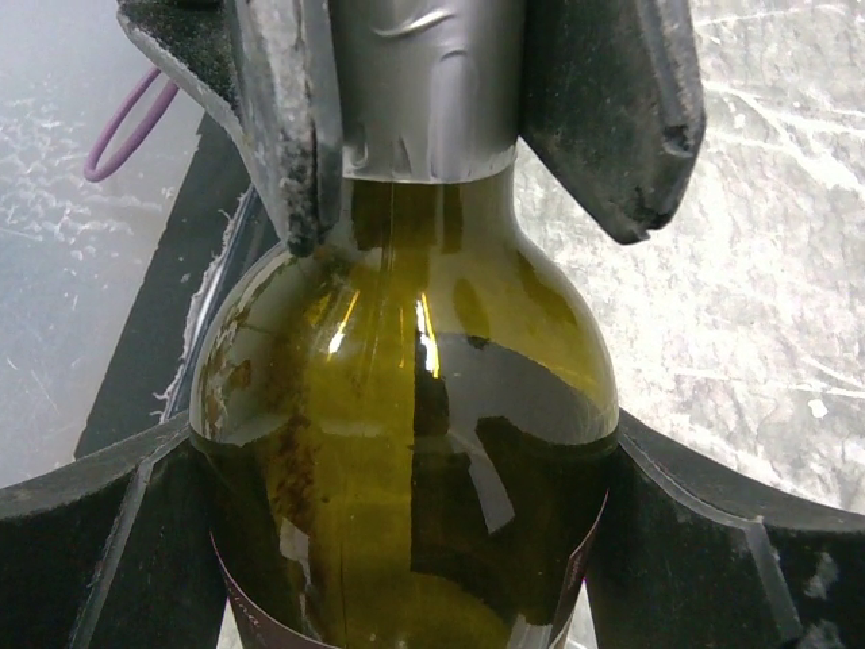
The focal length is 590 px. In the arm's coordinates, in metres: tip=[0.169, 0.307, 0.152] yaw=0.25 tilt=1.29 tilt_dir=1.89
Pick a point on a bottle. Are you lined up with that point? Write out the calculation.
Bottle: at (402, 398)
Spot straight below the gripper: (412, 395)
Gap right in the image ≈ 0.018 m
Gap up in the image ≈ -0.021 m
Image right, in the arm's axes = (cos(yaw), sin(yaw)) = (cos(0.25), sin(0.25)) = (0.969, 0.247)
Image up, in the arm's axes = (-sin(yaw), cos(yaw)) = (-0.247, 0.969)
Move = gap right · image right + gap up · image up = 0.018 · (0.969, 0.247) + (-0.021) · (-0.247, 0.969) = (0.023, -0.016) m
New position = tip + move = (0.169, 0.307) + (0.023, -0.016) = (0.192, 0.291) m
Distance to move = √(0.023² + (-0.016)²) = 0.028 m
Lined up (within 0.02 m)? 0.028 ≥ 0.02, so no
